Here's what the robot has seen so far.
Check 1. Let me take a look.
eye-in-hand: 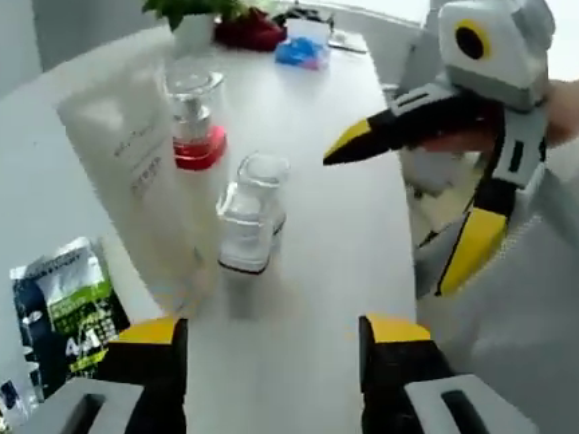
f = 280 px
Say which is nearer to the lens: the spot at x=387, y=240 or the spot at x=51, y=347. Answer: spot at x=51, y=347
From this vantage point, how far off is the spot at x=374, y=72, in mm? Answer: 776
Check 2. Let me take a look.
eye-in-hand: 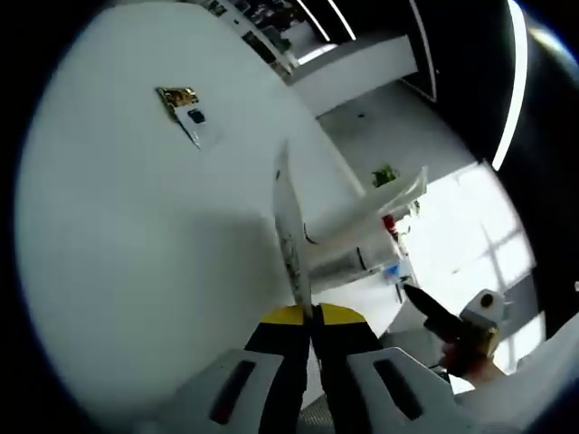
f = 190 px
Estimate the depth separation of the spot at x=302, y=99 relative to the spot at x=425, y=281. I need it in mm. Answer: 443
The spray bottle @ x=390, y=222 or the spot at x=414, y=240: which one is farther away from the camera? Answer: spot at x=414, y=240
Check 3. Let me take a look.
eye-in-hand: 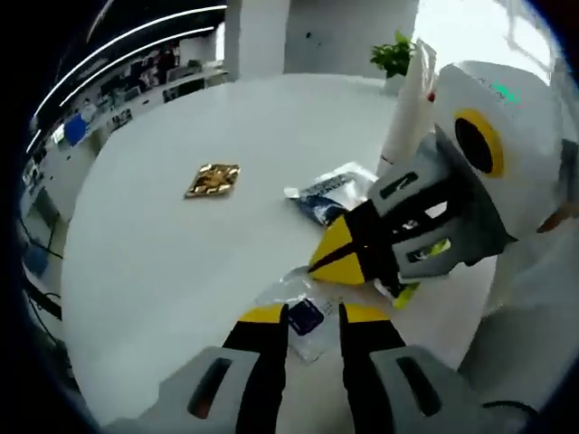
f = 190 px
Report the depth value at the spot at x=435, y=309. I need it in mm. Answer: 129
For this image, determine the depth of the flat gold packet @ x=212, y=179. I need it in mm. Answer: 216
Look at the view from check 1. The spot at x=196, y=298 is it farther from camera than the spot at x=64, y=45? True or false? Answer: False
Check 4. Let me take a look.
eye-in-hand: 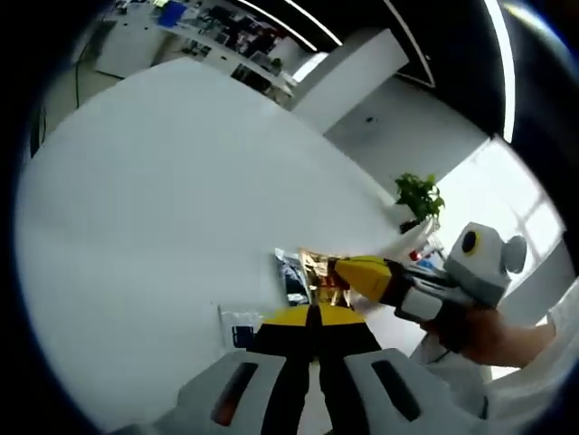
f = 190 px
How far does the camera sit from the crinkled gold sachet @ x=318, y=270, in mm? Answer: 150
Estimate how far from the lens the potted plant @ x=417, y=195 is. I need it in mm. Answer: 953
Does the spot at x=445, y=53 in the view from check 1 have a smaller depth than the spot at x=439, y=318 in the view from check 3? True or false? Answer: False
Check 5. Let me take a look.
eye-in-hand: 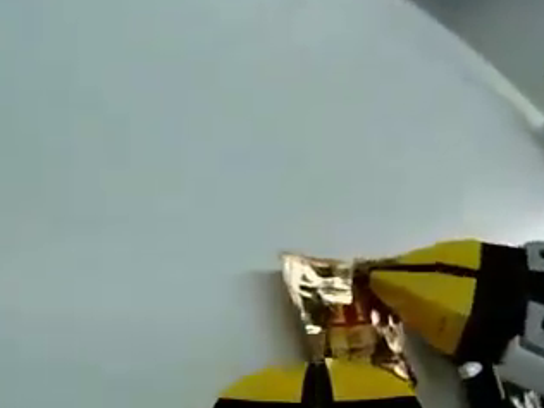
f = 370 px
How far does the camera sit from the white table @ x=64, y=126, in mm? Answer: 131
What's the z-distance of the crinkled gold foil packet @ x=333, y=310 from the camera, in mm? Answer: 134
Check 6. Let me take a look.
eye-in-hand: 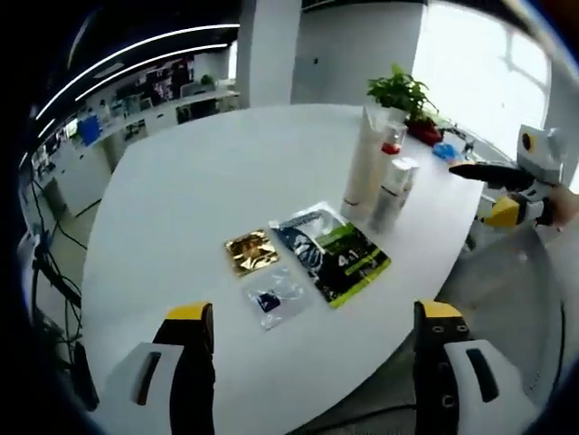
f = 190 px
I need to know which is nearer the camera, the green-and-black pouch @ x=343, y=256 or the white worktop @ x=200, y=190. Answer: green-and-black pouch
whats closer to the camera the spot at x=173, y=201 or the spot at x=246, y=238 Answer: spot at x=246, y=238
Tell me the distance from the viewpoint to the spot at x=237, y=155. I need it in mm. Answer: 470
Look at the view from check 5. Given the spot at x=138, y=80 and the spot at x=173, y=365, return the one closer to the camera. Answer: spot at x=173, y=365
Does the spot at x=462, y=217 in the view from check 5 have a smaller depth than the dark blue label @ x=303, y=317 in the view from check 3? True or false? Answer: False
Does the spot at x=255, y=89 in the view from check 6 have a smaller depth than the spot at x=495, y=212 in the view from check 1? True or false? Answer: False
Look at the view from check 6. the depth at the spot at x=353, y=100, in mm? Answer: 2339
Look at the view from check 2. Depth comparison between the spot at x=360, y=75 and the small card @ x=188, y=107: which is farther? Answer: spot at x=360, y=75
